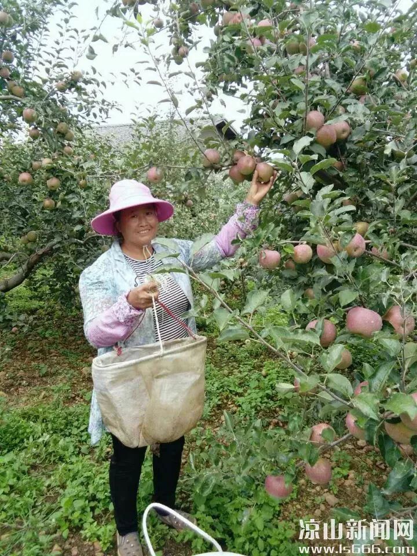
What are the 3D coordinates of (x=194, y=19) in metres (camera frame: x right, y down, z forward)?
(-0.07, -1.25, 2.00)

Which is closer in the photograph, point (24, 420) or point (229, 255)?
point (229, 255)

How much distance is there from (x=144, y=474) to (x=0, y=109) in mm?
3068

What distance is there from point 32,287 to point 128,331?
3.38 meters

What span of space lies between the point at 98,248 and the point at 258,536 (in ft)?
8.32

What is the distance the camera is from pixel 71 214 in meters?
3.32

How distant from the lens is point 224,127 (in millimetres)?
1509

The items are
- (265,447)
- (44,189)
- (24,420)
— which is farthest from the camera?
(44,189)

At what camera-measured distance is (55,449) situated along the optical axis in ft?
8.07

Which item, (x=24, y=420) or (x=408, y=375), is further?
(x=24, y=420)

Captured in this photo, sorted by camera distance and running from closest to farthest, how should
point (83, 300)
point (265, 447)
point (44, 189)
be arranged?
point (265, 447)
point (83, 300)
point (44, 189)

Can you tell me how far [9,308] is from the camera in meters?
3.62

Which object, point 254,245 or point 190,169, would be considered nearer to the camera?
point 254,245

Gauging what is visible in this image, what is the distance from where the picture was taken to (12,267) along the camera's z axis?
4.24 metres

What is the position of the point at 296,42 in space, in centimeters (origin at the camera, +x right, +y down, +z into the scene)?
(31, -84, 149)

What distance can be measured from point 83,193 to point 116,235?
1.53m

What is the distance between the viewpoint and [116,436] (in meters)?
1.46

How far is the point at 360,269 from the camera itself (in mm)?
1137

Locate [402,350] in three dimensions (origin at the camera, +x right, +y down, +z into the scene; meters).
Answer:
(0.43, 0.16, 0.92)

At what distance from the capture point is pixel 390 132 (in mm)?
1329

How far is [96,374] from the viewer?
1.34m

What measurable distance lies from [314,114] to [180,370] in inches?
38.1

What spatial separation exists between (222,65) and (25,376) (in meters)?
3.04
